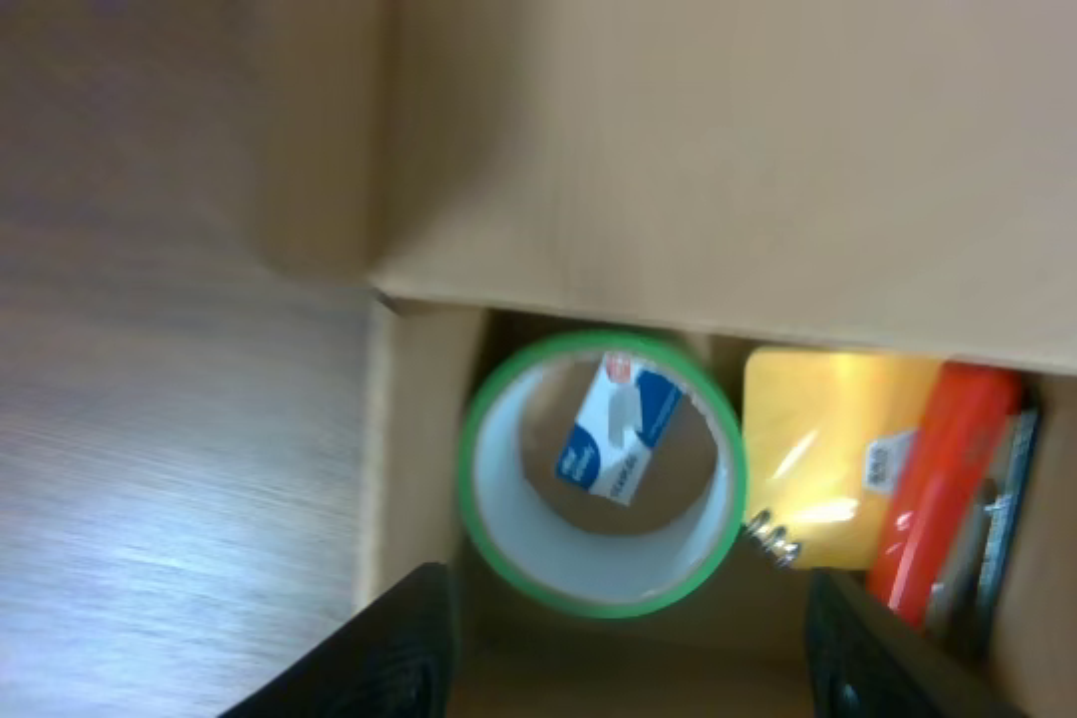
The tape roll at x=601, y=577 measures 9 centimeters across.
